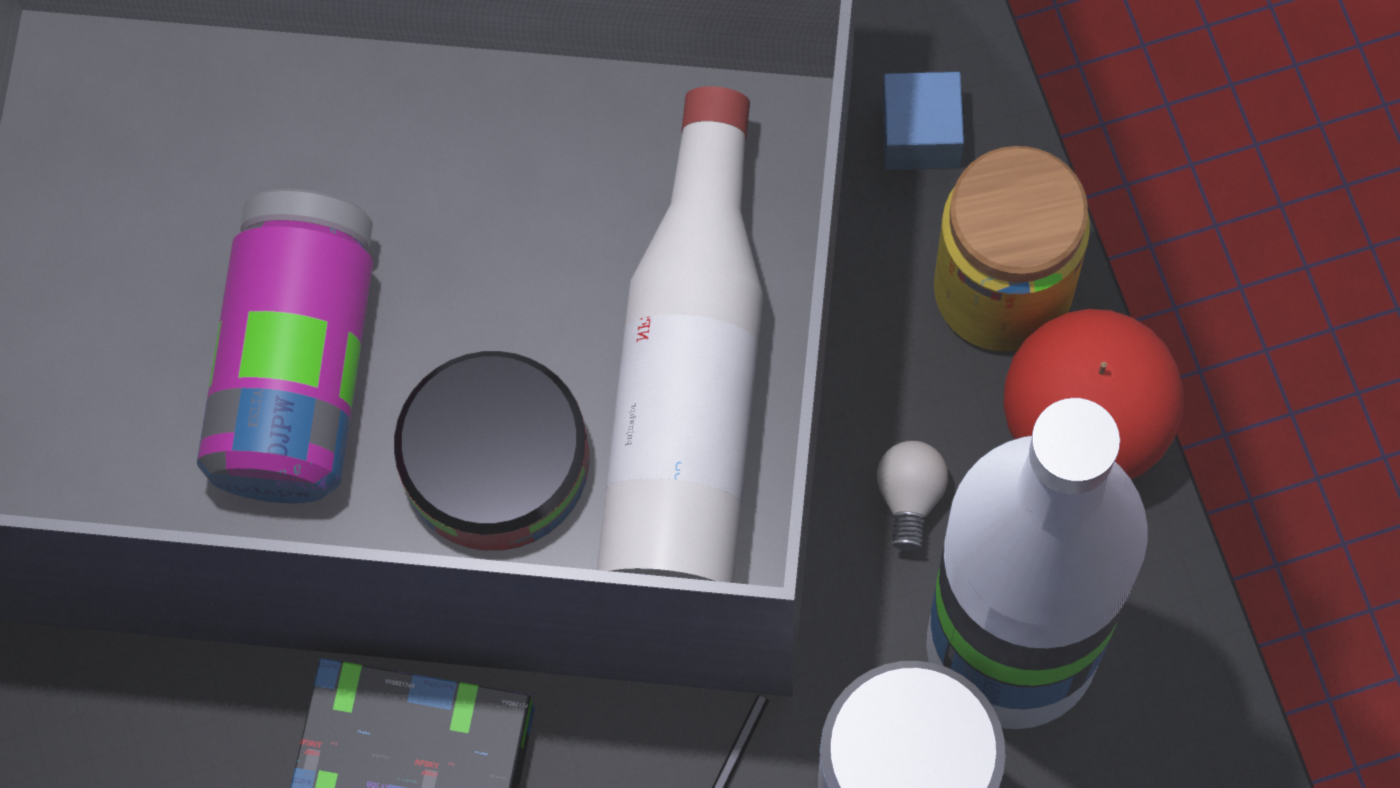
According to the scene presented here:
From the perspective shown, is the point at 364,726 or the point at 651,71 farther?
the point at 651,71

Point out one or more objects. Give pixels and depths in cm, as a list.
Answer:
- jar [287, 347]: 132.4 cm
- block [922, 120]: 138.9 cm

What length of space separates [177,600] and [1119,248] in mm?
1025

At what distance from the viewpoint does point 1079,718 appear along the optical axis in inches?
52.40

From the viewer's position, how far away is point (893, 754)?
121.7 cm

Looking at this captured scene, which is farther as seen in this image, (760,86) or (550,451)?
(760,86)

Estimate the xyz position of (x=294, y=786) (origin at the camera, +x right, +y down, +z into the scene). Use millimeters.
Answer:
(-173, 168, 1299)

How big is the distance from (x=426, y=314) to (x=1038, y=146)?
29.5 centimetres

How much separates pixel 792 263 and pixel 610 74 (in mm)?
128

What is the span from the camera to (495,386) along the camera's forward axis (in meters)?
1.346

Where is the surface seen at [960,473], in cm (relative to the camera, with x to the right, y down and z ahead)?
(11.7, 3.6, 136.7)

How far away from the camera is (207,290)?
4.596 feet

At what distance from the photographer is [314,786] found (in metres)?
1.298

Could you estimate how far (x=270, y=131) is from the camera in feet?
4.675

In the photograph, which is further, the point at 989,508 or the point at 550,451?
the point at 550,451

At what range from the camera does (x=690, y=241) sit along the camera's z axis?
1344mm

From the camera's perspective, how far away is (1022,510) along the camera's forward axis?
1.114 m

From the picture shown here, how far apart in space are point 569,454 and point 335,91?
8.86 inches
